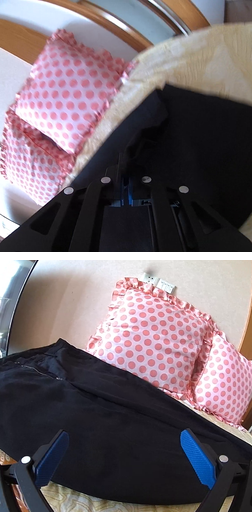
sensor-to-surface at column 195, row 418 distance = 32.3cm.
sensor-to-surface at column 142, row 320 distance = 49.1cm.
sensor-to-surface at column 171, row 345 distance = 50.0cm.
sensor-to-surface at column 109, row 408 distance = 25.0cm.
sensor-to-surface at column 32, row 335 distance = 61.7cm.
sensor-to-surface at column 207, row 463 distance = 6.0cm.
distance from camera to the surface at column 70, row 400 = 21.8cm.
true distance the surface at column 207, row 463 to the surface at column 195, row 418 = 29.9cm.
